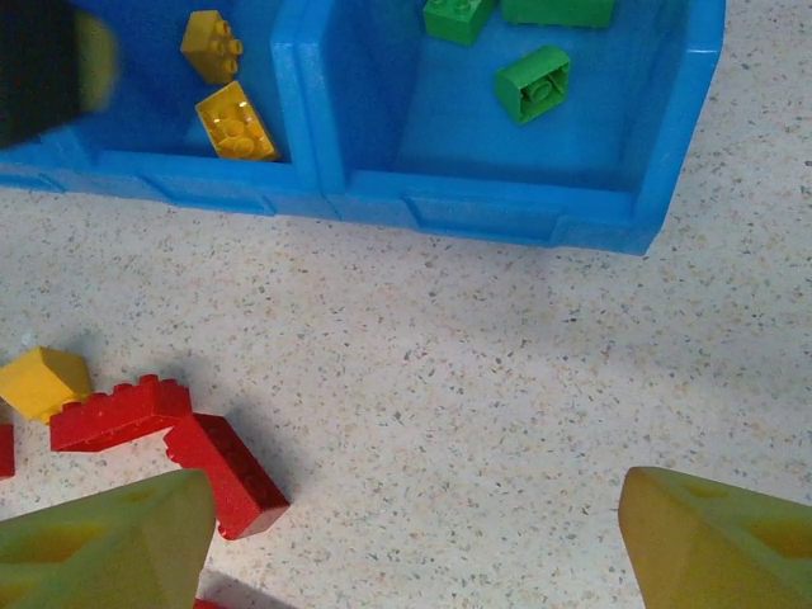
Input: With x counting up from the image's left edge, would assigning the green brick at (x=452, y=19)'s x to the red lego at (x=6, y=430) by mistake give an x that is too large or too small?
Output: Too large
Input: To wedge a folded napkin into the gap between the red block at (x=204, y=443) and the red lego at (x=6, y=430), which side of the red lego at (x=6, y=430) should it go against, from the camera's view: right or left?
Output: Right
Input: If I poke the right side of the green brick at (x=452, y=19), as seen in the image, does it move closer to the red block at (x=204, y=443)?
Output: Yes
